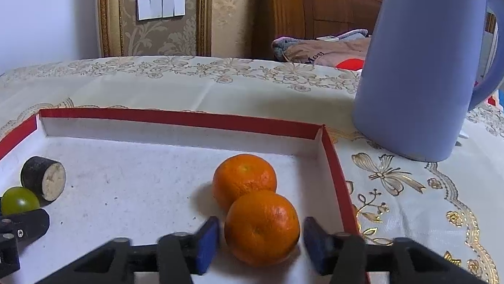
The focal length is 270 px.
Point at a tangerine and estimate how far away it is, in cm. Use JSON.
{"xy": [261, 226], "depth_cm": 12.4}
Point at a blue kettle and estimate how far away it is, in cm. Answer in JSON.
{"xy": [416, 92], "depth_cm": 24.6}
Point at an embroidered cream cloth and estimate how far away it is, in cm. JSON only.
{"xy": [487, 208], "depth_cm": 20.5}
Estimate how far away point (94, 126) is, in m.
0.24
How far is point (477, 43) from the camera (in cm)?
20.9
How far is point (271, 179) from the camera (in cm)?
18.2
